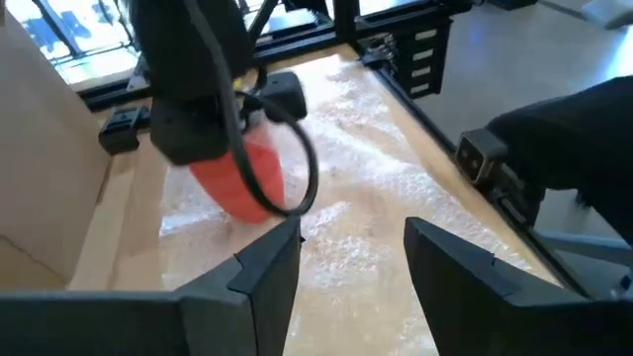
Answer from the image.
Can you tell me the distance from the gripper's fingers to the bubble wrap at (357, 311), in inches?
7.9 inches
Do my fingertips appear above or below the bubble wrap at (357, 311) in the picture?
above
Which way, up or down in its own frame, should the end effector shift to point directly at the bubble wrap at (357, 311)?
down
